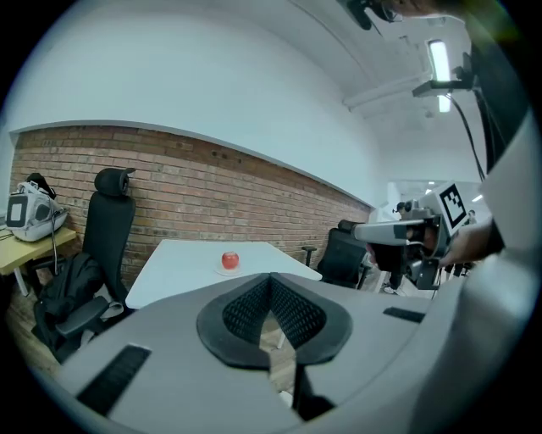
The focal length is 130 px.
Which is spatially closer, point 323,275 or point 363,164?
point 323,275

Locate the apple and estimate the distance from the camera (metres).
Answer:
(230,259), 0.522 metres

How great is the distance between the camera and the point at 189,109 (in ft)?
1.77

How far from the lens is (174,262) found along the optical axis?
0.47 meters

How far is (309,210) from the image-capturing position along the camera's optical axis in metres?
1.34

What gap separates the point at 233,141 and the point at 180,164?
0.37 meters

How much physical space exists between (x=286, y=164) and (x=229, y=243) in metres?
0.75

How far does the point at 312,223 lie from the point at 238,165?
98.5 cm

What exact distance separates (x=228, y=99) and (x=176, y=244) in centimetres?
97.8

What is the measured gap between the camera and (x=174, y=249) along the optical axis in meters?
0.59

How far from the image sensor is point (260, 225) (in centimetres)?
104.8

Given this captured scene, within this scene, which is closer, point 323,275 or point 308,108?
point 308,108

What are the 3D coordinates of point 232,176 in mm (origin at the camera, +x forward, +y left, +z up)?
(878, 280, 279)

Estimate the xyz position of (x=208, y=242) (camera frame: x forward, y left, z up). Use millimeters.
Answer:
(840, 441, -189)

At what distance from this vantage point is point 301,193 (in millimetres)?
1249

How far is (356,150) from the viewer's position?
1582 mm

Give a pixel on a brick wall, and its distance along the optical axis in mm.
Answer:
(168, 186), 665 mm

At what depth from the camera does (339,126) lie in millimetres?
1295

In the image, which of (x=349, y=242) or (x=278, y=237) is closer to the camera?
(x=278, y=237)
